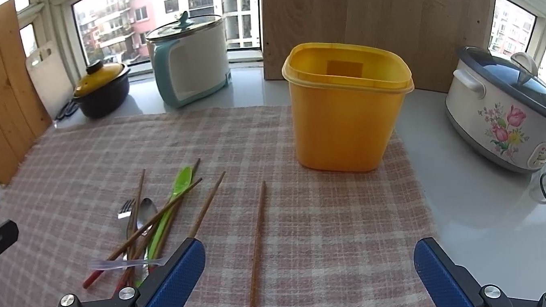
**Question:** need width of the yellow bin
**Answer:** About 12.1 cm.

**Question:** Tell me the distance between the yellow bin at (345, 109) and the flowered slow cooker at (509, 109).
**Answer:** About 26.6 cm.

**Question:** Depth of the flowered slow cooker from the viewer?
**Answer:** About 27.9 cm.

